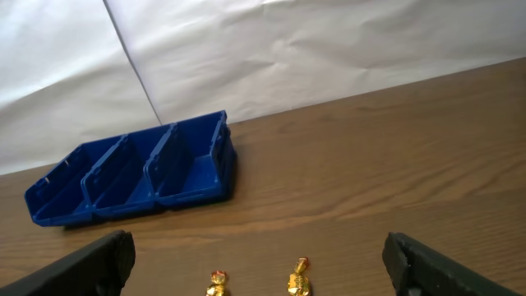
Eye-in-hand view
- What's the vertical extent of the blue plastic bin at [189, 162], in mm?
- about 83 mm
